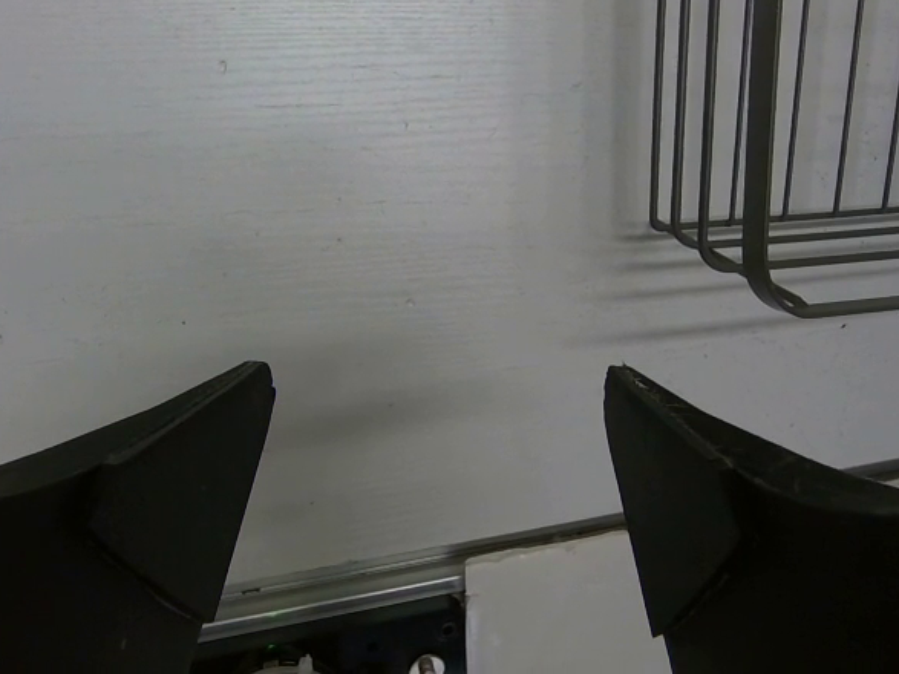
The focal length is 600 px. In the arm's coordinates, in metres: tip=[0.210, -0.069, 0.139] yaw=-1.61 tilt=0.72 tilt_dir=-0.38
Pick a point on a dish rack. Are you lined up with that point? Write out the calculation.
Dish rack: at (768, 207)
Where the gripper would land if lowered straight down: (367, 290)
Error right in the picture ≈ 0.107 m
Error up in the picture ≈ 0.040 m
Picture right, in the arm's axes = (cos(yaw), sin(yaw)) = (cos(-1.61), sin(-1.61)) = (-0.039, -0.999)
Picture up, in the arm's axes = (-sin(yaw), cos(yaw)) = (0.999, -0.039)
Move = error right × picture right + error up × picture up = 0.107 × (-0.039, -0.999) + 0.040 × (0.999, -0.039) = (0.036, -0.108) m
Goal = tip + move = (0.210, -0.069) + (0.036, -0.108) = (0.246, -0.177) m
Length of the move = √(0.036² + (-0.108)²) = 0.114 m
Lined up (within 0.02 m)? 0.114 ≥ 0.02, so no
